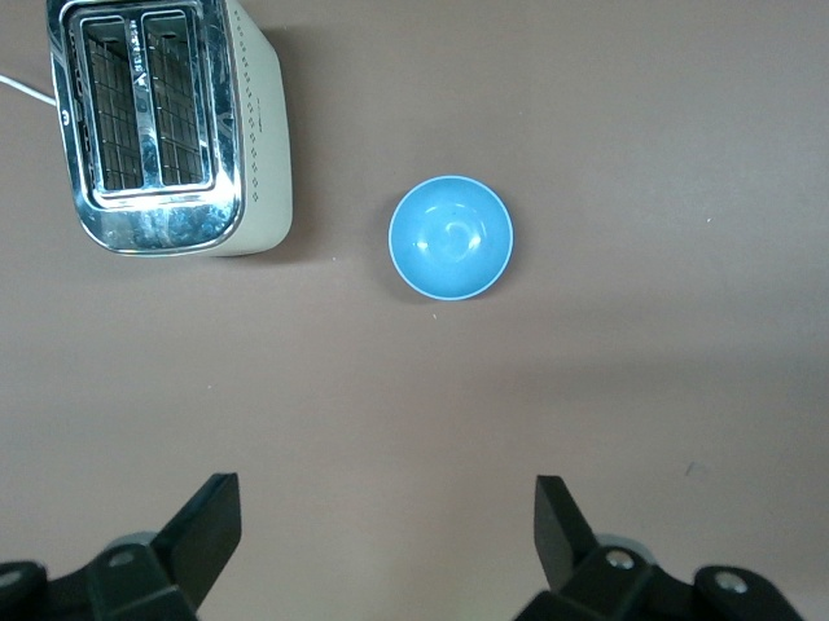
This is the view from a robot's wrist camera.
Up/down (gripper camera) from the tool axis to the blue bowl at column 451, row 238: Up.
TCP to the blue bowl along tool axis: 42.8 cm.
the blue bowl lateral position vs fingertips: 4.7 cm to the right.
